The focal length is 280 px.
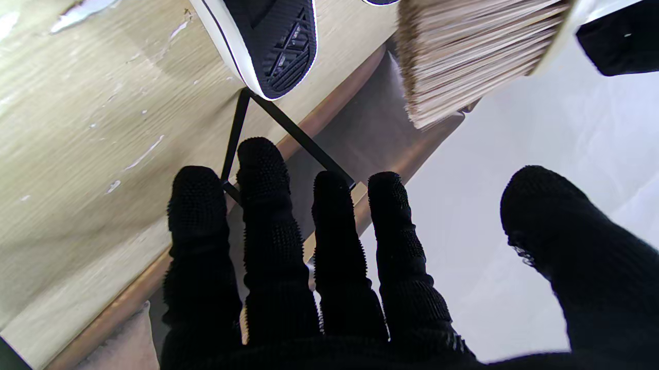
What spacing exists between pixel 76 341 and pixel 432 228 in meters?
0.60

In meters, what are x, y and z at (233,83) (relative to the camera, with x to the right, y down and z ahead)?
(-0.099, -0.095, 0.270)

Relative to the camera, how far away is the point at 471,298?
19.25 inches

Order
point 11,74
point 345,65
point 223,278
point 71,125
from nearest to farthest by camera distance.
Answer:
point 223,278 < point 11,74 < point 71,125 < point 345,65

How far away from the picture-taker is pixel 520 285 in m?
0.49

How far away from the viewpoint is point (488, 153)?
0.53 m

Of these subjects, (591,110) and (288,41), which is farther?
(591,110)

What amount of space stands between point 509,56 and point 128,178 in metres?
0.30

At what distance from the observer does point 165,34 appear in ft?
0.57

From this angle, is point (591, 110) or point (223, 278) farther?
point (591, 110)

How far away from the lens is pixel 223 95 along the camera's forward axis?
0.892 ft

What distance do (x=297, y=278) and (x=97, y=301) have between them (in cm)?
46.6

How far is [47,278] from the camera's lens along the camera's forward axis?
10.21 inches

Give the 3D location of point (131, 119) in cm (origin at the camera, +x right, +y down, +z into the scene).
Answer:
(-15.0, -4.6, 20.4)

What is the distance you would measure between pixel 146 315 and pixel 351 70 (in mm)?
538

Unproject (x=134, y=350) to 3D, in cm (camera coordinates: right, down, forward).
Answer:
(-31.9, 26.6, 44.0)

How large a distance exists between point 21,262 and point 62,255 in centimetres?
3.6

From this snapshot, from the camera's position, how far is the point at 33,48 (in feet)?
0.41

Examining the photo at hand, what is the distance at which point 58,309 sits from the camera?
318 millimetres

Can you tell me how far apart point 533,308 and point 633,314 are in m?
0.55

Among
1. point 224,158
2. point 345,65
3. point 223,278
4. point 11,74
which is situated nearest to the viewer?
point 223,278

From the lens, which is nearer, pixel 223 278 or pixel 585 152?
pixel 223 278

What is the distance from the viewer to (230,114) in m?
0.31
